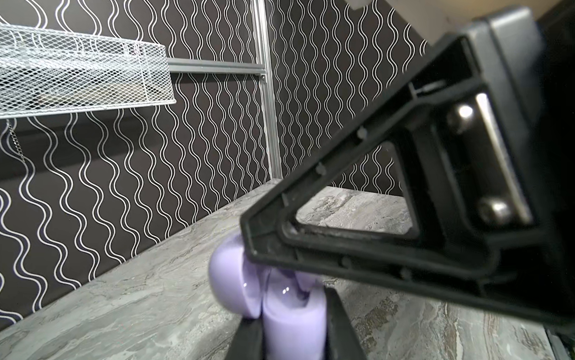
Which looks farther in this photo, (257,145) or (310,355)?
(257,145)

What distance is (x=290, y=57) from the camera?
80.9cm

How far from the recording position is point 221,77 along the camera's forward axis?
29.44 inches

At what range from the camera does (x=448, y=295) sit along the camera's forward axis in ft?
0.20

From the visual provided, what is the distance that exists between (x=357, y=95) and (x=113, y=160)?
662mm

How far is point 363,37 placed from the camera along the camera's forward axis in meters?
0.65

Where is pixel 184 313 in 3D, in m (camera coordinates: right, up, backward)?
(-0.165, -0.199, -0.396)

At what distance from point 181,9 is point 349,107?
1.766 feet

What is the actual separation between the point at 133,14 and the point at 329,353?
0.71 m

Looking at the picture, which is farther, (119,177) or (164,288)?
(119,177)

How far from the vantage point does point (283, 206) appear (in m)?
0.08

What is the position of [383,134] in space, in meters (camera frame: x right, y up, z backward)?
(0.028, 0.013, -0.066)

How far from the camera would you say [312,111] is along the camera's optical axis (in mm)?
820

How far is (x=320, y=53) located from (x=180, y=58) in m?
0.41

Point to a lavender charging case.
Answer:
[293,338]

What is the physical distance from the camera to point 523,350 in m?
0.28

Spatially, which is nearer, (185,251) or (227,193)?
(185,251)

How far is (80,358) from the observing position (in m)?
0.35
